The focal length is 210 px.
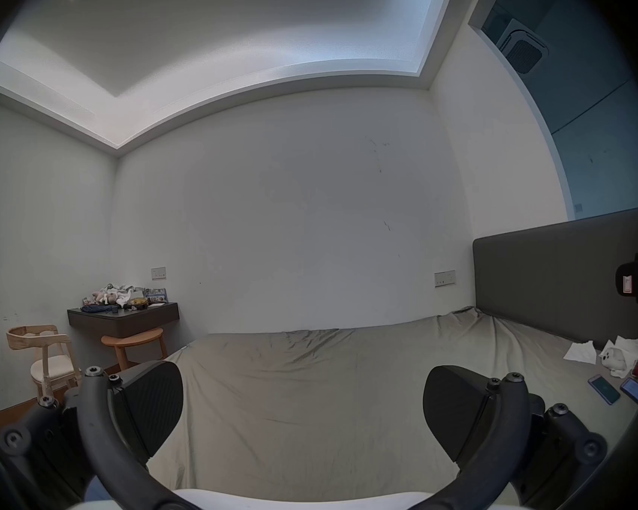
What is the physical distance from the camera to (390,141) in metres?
1.383

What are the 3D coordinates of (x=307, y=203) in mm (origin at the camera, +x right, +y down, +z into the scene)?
(-74, -341, 1393)

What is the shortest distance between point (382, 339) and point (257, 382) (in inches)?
27.27

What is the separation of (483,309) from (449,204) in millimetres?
772

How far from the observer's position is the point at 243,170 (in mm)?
1427

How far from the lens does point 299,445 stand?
38.9cm

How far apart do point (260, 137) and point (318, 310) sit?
1.335m

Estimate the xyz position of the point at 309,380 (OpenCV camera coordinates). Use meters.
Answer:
(-0.029, 0.484, 0.732)

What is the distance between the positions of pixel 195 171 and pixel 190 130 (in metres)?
0.479

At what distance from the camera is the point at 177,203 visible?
1.446 m

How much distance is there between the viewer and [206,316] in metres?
1.400

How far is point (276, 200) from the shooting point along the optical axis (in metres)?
1.405

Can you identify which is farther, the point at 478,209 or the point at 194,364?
the point at 478,209

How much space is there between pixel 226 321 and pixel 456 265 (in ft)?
5.529

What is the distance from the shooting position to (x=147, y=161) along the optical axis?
1.491 meters

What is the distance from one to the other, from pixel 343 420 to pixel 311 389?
20.9 centimetres

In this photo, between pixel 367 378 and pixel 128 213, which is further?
pixel 128 213

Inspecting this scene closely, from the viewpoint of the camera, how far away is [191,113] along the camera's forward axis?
4.550ft

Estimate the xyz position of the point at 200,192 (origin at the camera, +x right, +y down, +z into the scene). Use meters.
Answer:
(-0.906, -0.492, 1.438)

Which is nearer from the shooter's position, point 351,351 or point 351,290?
point 351,351

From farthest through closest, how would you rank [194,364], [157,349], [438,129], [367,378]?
[438,129] > [157,349] > [194,364] > [367,378]

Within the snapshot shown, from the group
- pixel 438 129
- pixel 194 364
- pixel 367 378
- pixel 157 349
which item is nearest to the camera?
pixel 367 378

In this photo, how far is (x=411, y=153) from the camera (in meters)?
1.372
